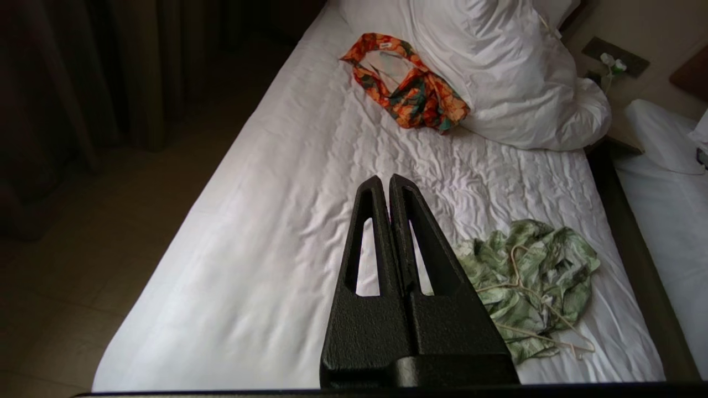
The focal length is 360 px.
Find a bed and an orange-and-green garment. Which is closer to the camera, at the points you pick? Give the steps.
Bed: pixel (288, 220), depth ≈ 78.3 cm
Orange-and-green garment: pixel (411, 83), depth ≈ 110.2 cm
Compare the depths: 78.3 < 110.2
Answer: bed
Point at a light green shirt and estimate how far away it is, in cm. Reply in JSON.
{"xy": [559, 260], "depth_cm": 92.2}
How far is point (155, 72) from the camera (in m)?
1.141
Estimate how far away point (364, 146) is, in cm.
101.1
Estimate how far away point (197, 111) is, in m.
1.685
